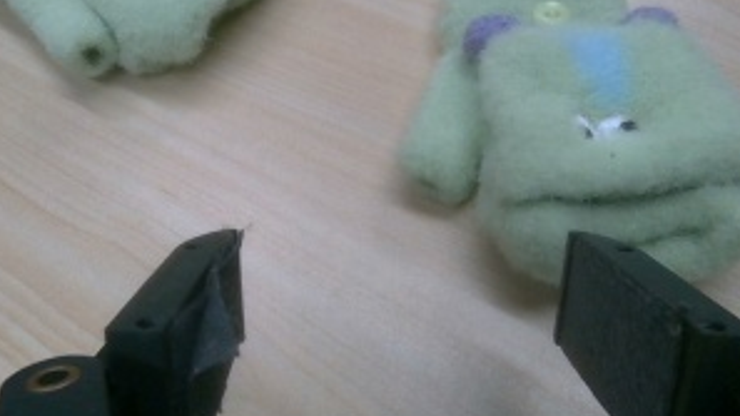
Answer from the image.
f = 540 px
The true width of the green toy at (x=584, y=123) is 4.2 inches.
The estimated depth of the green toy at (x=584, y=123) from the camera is 5.2 inches.
